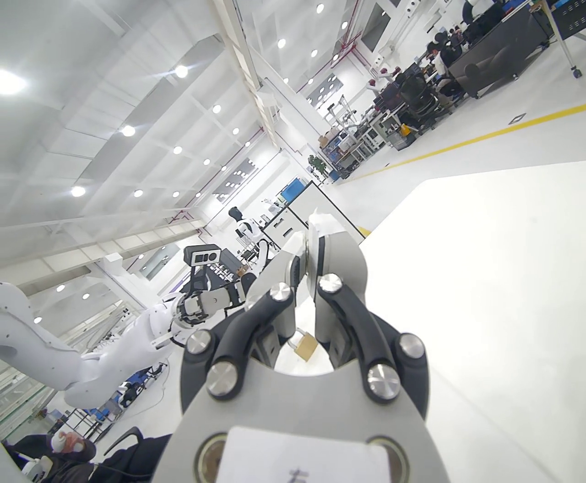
Please tell me the depth of the spot at 77,205 as seen from the camera.
[1] 3.5 m [2] 5.3 m [3] 2.3 m [4] 7.9 m
=> [1]
Please tell me the depth of the padlock at pixel 306,345 as seen from the camera.
[1] 0.4 m [2] 0.3 m [3] 0.1 m
=> [1]
Please tell me the depth of the spot at 380,249 as seen from the camera.
[1] 0.5 m [2] 0.3 m
=> [1]
Please tell me the depth of the spot at 396,275 as seen from the camera.
[1] 0.4 m [2] 0.1 m [3] 0.2 m [4] 0.8 m
=> [1]
Please tell me the depth of the spot at 365,104 as seen from the camera.
[1] 6.0 m [2] 3.2 m
=> [1]
Please tell me the depth of the spot at 260,131 as seen from the camera.
[1] 12.7 m [2] 6.4 m
=> [2]
Which is closest to the camera between the spot at 361,70 and the spot at 520,270?
[1] the spot at 520,270 [2] the spot at 361,70
=> [1]
I'm wondering how far the spot at 520,270 is from the padlock at pixel 306,345.
[1] 0.3 m [2] 0.2 m
=> [1]
